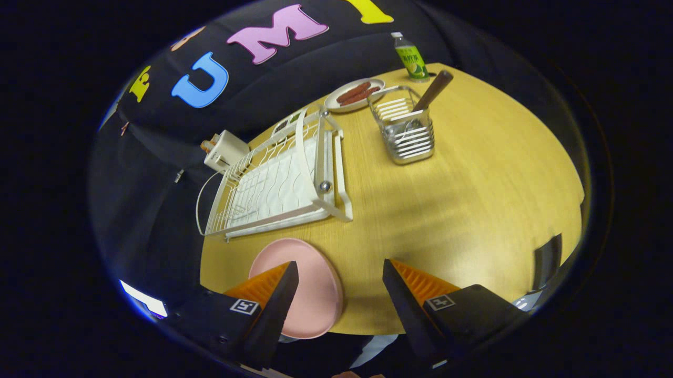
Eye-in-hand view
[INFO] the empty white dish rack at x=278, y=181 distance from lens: 17 inches
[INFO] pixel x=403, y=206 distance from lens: 9 inches
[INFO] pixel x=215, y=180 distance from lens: 35 inches
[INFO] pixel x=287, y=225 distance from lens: 12 inches
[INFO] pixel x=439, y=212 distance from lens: 8 inches
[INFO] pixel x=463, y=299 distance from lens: 2 inches
